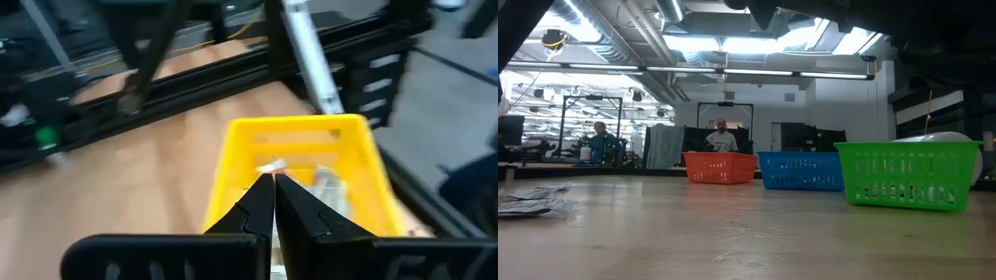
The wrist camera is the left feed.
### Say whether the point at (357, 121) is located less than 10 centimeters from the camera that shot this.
No.

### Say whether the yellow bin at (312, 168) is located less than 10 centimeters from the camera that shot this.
No.

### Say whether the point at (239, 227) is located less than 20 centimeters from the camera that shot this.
Yes.

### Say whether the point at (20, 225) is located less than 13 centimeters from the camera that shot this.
No.

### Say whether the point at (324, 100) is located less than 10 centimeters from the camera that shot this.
No.

